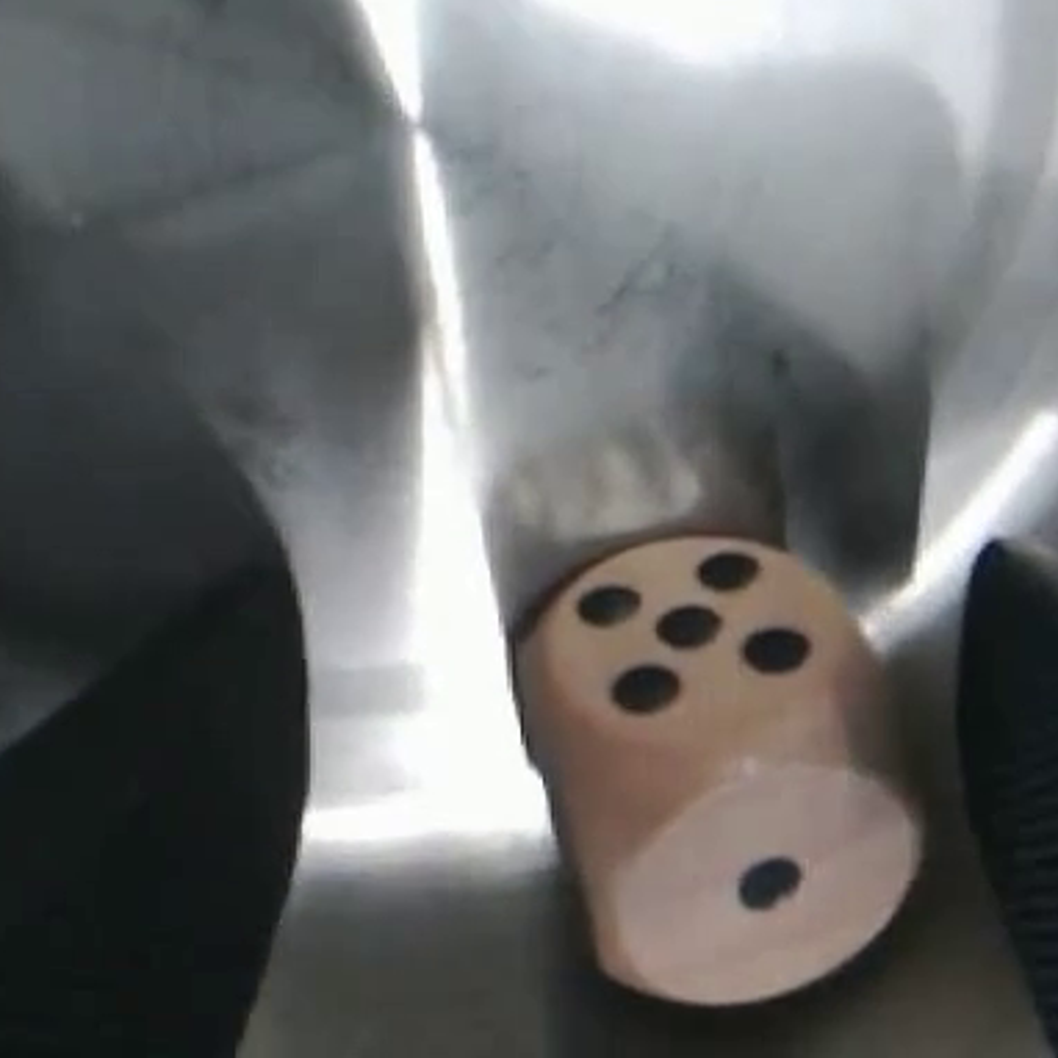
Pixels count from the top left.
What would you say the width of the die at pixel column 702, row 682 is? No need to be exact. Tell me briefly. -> That'd be about 0.03 m.
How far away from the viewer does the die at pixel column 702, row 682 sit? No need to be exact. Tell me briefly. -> Roughly 0.11 m.
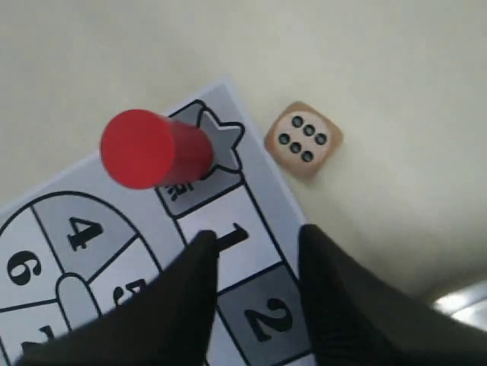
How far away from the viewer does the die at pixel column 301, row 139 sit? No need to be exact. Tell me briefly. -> Roughly 0.17 m.
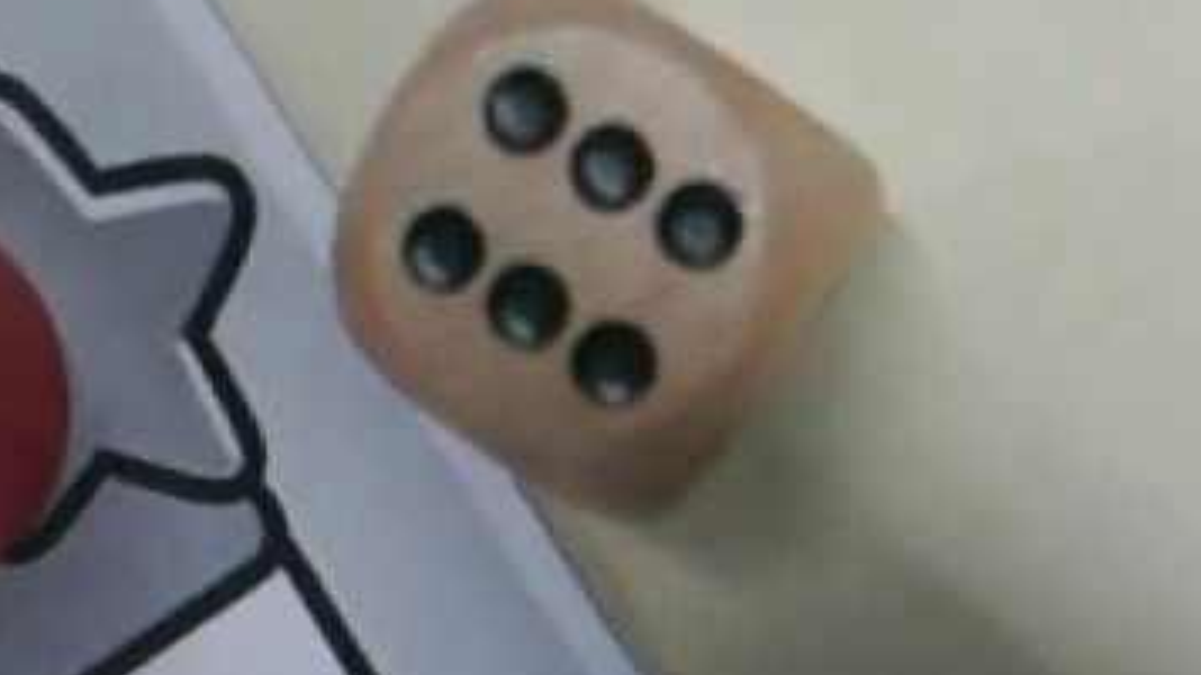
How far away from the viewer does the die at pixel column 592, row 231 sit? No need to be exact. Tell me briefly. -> Roughly 0.10 m.
